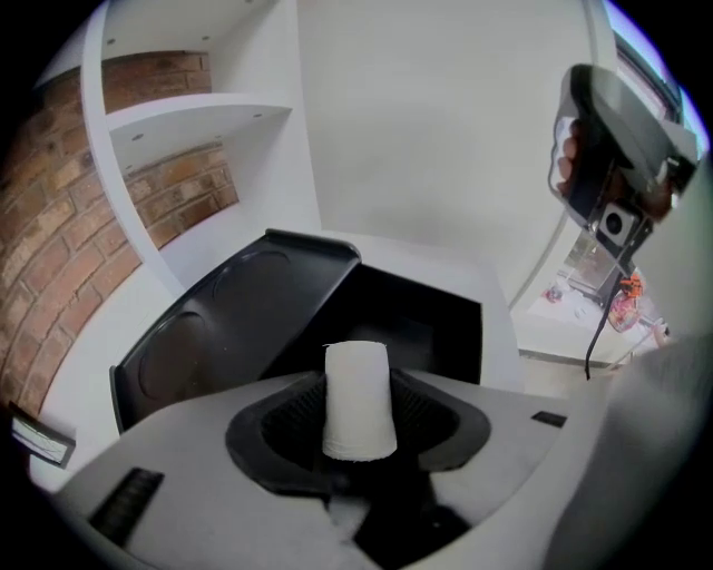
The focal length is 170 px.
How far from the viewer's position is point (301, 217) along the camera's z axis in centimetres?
36.7

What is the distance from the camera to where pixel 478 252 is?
0.33 m

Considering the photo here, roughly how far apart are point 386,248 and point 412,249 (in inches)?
2.37

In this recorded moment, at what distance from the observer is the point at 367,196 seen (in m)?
0.37

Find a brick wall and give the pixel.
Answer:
(56,257)

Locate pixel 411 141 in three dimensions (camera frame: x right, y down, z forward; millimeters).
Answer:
(102, -269, 254)

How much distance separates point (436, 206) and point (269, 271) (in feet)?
1.11

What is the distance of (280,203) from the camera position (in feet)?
1.14

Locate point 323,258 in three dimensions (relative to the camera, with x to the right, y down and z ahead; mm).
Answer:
(-34, -25, 163)

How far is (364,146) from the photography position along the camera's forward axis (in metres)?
0.29

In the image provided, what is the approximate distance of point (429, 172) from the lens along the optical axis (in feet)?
0.92

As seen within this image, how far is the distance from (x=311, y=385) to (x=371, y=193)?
386 mm

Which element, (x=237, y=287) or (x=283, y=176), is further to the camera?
(x=283, y=176)

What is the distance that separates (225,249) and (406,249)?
0.44m

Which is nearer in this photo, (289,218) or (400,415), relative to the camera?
(400,415)

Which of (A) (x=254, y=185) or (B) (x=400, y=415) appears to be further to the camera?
(A) (x=254, y=185)

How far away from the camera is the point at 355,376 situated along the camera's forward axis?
0.10 m

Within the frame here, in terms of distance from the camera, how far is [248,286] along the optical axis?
138 mm
